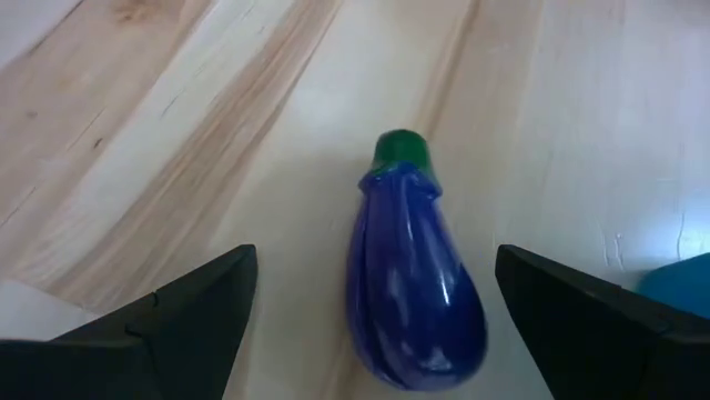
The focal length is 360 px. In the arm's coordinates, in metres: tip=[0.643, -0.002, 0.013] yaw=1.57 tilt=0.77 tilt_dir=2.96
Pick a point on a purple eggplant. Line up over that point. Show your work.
Purple eggplant: pixel (413, 277)
Spot straight below the gripper: (388, 260)
Gap right in the image ≈ 0.002 m
Gap up in the image ≈ -0.008 m
Image right, in the arm's axes = (cos(yaw), sin(yaw)) = (cos(1.57), sin(1.57)) = (0.001, 1.000)
Image up, in the arm's axes = (-sin(yaw), cos(yaw)) = (-1.000, 0.001)
Move = gap right · image right + gap up · image up = 0.002 · (0.001, 1.000) + (-0.008) · (-1.000, 0.001) = (0.008, 0.002) m
Target = tip + move = (0.643, -0.002) + (0.008, 0.002) = (0.651, 0.000) m
Distance to move = √(0.008² + 0.002²) = 0.008 m
Lined up already (within 0.02 m)? 0.008 < 0.02, so yes
